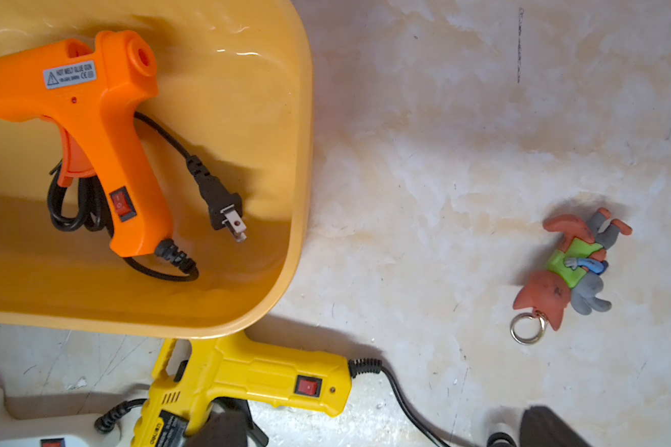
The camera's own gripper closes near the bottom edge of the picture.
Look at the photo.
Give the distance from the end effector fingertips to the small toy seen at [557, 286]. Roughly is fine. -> around 16 centimeters
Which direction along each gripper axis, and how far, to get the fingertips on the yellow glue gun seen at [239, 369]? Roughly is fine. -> left 8 centimeters, down 7 centimeters, forward 9 centimeters
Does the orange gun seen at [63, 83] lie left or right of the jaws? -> left
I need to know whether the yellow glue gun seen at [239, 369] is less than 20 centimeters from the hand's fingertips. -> yes
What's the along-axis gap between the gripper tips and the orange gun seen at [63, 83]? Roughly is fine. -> around 13 centimeters
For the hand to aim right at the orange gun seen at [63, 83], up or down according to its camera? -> up
